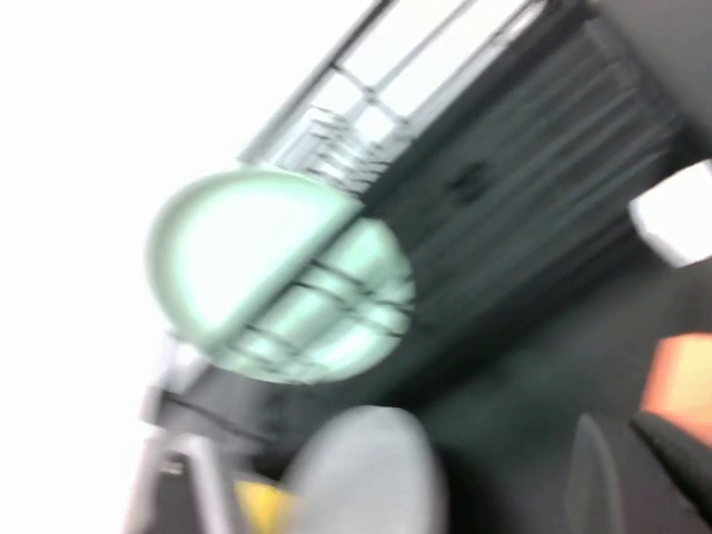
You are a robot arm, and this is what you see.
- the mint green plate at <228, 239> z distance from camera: 45.6 cm
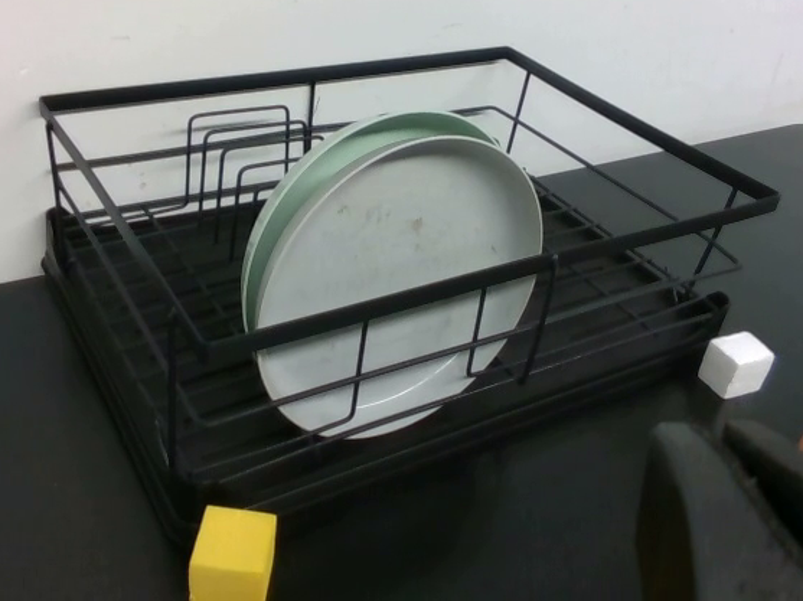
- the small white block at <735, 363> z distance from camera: 59.2 cm
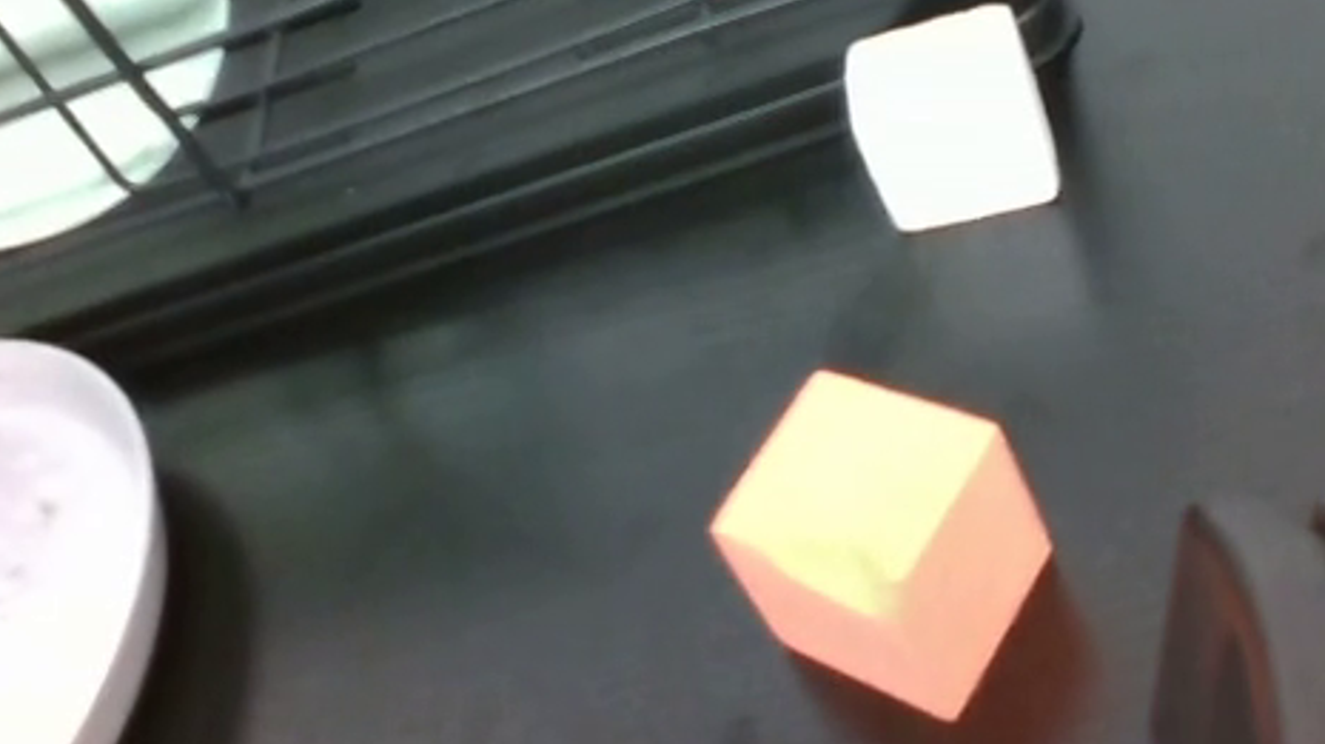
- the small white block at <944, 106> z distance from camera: 35.9 cm
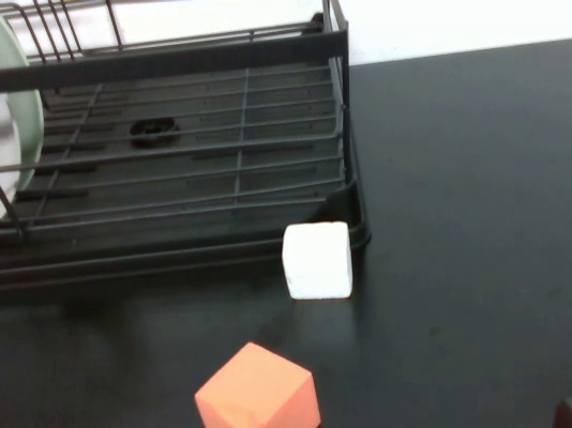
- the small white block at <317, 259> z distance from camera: 36.1 cm
